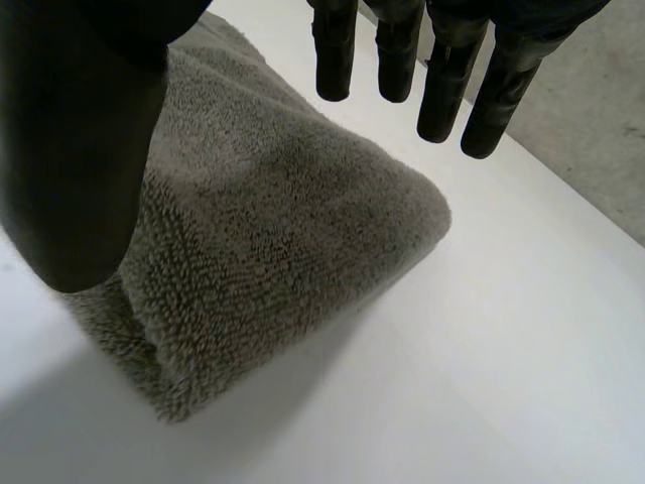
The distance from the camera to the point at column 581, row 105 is 57.7 centimetres.
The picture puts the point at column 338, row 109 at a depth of 38.4 centimetres.
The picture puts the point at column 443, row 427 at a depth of 20.2 centimetres.
